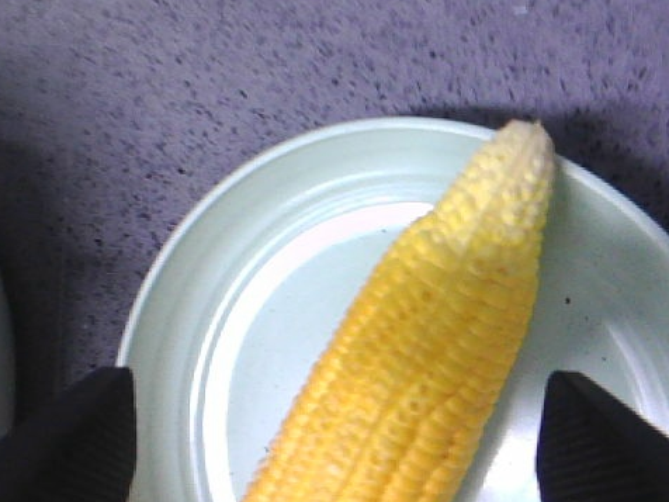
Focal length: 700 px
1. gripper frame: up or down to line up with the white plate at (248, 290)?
Down
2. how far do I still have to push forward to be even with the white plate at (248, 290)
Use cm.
11.3 centimeters
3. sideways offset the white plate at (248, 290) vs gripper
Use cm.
Left 3.1 centimeters
